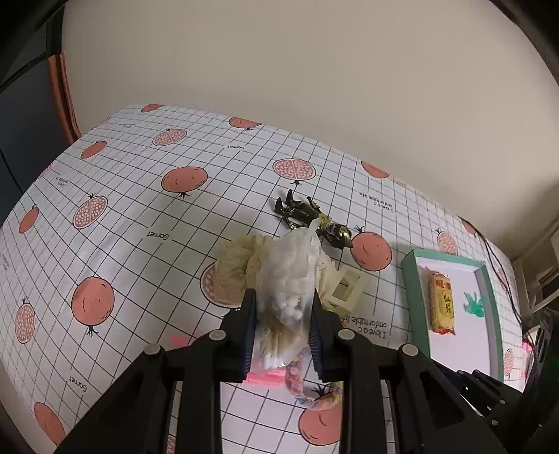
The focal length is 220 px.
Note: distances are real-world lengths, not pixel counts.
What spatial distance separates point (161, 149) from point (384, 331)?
0.45 meters

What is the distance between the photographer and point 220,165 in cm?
32.0

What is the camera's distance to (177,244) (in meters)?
0.23

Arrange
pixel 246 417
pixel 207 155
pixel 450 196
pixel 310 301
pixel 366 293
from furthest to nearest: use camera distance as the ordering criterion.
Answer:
1. pixel 450 196
2. pixel 207 155
3. pixel 366 293
4. pixel 246 417
5. pixel 310 301

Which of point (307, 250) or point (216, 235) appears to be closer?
point (307, 250)

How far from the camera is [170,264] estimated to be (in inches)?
8.56

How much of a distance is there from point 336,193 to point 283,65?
0.986ft

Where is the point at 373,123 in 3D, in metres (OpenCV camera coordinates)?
(0.194, -0.238, 0.358)

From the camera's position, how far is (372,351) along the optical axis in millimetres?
65

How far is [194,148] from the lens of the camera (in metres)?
0.34

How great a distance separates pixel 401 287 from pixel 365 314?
7.5 centimetres

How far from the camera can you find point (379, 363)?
0.06 metres

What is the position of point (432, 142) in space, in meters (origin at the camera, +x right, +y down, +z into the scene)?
(0.326, -0.206, 0.330)

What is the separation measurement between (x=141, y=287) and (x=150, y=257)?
39 mm

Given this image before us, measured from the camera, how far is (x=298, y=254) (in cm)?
11.7

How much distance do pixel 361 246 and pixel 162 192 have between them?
0.29 m

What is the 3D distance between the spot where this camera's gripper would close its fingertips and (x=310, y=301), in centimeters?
2.8

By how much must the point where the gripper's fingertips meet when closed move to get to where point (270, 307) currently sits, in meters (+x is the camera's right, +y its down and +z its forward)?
(-0.003, 0.001, -0.021)

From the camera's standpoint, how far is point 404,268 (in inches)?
10.13

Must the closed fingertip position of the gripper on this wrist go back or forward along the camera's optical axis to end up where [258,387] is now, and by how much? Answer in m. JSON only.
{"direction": "forward", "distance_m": 0.035}

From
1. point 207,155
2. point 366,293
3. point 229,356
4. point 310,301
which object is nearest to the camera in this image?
point 229,356

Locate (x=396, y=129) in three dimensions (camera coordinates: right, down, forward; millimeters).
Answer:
(244, -227, 347)

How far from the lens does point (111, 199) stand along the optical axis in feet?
0.82

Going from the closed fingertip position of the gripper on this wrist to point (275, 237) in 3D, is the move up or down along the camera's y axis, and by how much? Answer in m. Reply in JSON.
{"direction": "up", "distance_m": 0.038}

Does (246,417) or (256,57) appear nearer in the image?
(246,417)

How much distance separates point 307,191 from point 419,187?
0.30 m

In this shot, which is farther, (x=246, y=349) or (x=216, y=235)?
(x=216, y=235)
